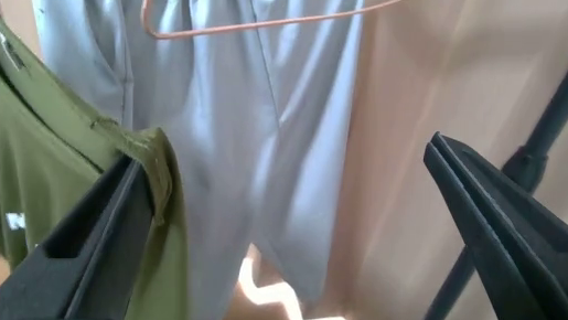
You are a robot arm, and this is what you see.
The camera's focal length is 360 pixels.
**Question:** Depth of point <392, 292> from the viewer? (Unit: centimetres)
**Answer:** 78.7

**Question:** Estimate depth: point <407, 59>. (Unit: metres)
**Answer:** 0.551

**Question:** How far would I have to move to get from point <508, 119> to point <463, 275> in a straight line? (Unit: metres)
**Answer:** 0.259

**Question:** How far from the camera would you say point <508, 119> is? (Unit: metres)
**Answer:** 0.525

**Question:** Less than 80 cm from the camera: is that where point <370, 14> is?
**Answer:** yes

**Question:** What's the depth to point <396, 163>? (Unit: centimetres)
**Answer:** 64.3

